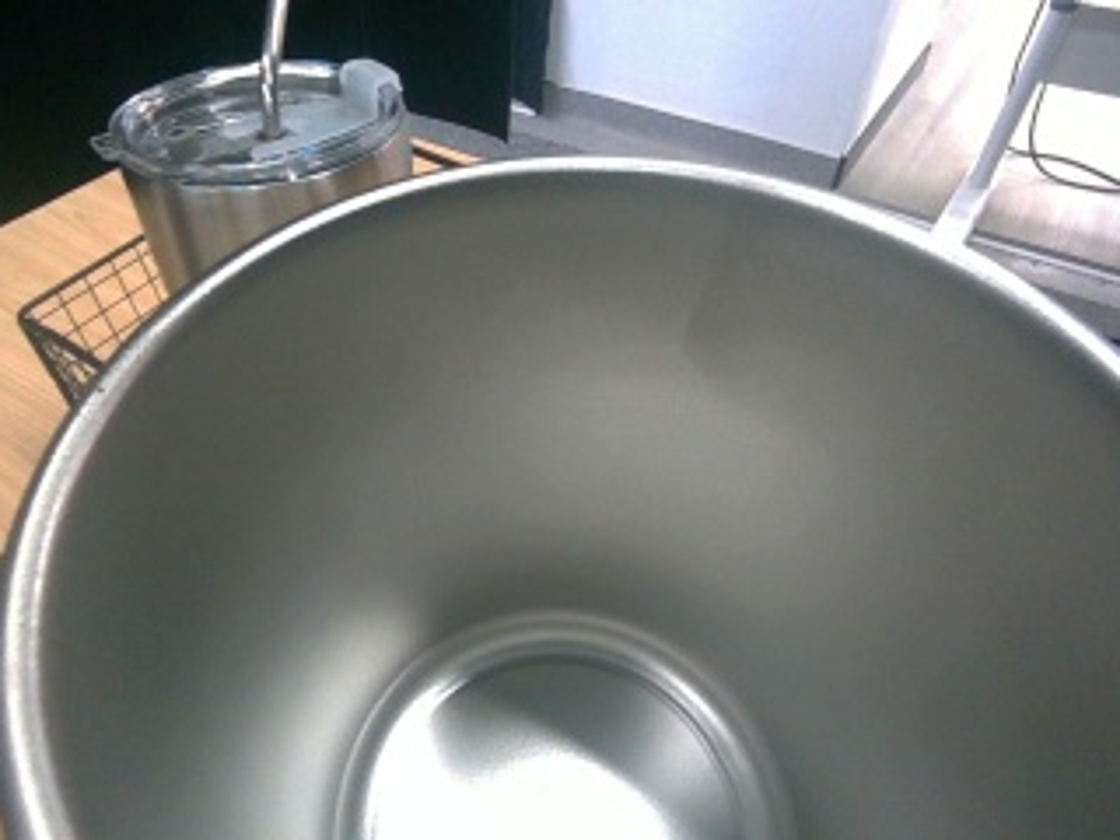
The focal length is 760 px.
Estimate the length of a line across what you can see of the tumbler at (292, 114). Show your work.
Real span ≈ 8.4 cm
Edge pixels: (134, 198), (382, 67)
Span in pixels = √((382 − 134)² + (198 − 67)²) = 280 px
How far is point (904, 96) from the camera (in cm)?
215.8
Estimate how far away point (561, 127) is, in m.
2.051
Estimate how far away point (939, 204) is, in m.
1.757
